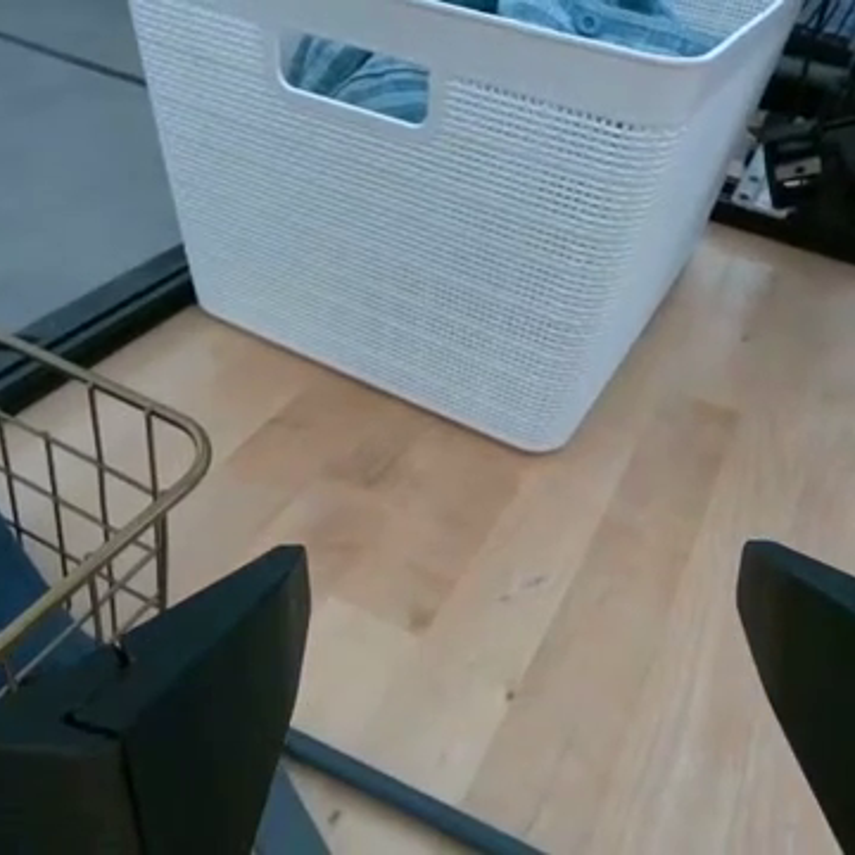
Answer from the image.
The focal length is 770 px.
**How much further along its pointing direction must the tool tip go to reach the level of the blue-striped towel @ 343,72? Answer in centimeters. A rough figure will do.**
34

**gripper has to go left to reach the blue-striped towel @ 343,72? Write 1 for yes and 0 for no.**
1

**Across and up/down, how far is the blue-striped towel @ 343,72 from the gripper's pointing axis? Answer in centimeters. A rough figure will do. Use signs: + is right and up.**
[-7, 10]

